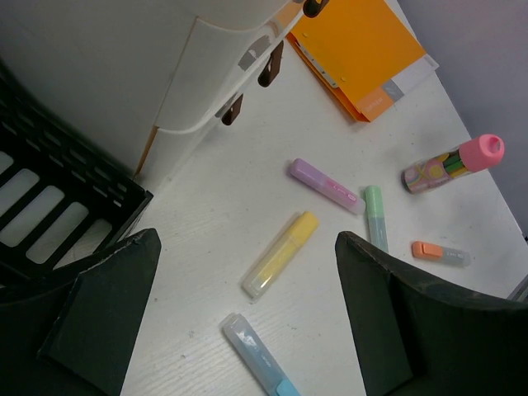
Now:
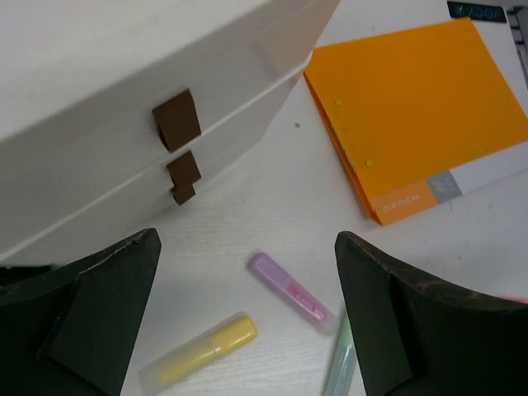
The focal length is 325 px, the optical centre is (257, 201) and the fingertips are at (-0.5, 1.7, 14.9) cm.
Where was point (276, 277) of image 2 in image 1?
[315, 176]
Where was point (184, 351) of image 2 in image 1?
[272, 251]
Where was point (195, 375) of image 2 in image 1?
[284, 271]
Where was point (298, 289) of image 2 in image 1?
[332, 182]
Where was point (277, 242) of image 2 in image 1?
[300, 151]
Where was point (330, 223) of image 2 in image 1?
[331, 131]
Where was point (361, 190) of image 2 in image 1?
[345, 100]
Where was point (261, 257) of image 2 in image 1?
[298, 163]
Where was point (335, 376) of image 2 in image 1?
[376, 240]
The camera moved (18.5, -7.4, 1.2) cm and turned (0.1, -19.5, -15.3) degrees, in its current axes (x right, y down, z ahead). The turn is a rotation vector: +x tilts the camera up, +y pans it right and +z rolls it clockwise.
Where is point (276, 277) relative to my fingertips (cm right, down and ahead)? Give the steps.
Same point in image 1: (315, 176)
Lens distortion: small
Without the rotation = (315, 176) rotated by (-0.1, 19.5, 15.3) degrees = (446, 208)
Parallax in x = 446 - 276 = 170 px
Pixels from centre = 446 - 257 = 189 px
Depth = (focal length × move right - pixels from centre × move ahead) / parallax = (325 × 18.5 - 189 × 1.2) / 170 = (6012.5 - 226.8) / 170 = 5785.7 / 170 = 34.0 cm
Right of the camera = (x - centre x) × depth / focal length = (276 - 257) × 34.0 / 325 = 2.0 cm
Down from the camera = (y - centre y) × depth / focal length = (277 - 201) × 34.0 / 325 = 8.0 cm
Offset = (right, down, depth) - fingertips = (2.0, 8.0, 34.0) - (-0.5, 1.7, 14.9) = (2.5, 6.3, 19.1) cm
Between the fingers? no
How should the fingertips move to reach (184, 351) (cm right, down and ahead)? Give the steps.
Same point in image 1: (272, 251)
Lens distortion: small
Without the rotation = (272, 251) rotated by (-0.1, 19.5, 15.3) degrees = (372, 273)
Parallax in x = 372 - 184 = 188 px
Pixels from centre = 372 - 257 = 115 px
Depth = (focal length × move right - pixels from centre × move ahead) / parallax = (325 × 18.5 - 115 × 1.2) / 188 = (6012.5 - 138) / 188 = 5874.5 / 188 = 31.2 cm
Right of the camera ≈ -7.1 cm
Down from the camera ≈ 14.6 cm
Offset = (right, down, depth) - fingertips = (-7.1, 14.6, 31.2) - (-0.5, 1.7, 14.9) = (-6.6, 12.9, 16.3) cm
Between the fingers? no
